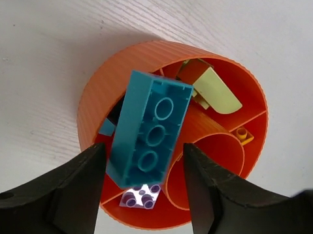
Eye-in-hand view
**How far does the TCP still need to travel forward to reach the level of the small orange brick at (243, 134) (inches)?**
1.9 inches

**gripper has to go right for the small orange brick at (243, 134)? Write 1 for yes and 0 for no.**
1

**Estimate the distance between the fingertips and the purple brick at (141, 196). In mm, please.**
82 millimetres

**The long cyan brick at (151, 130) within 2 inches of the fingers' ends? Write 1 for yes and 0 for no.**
1

